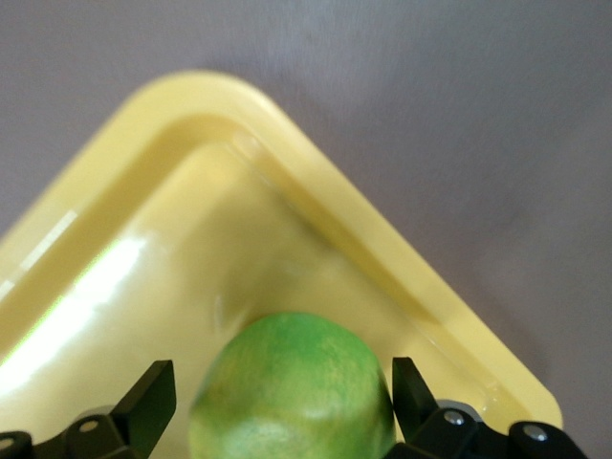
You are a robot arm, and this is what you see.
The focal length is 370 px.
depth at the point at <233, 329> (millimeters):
182
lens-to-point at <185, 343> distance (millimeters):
181
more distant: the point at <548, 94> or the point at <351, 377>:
point at <548, 94>
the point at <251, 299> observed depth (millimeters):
179
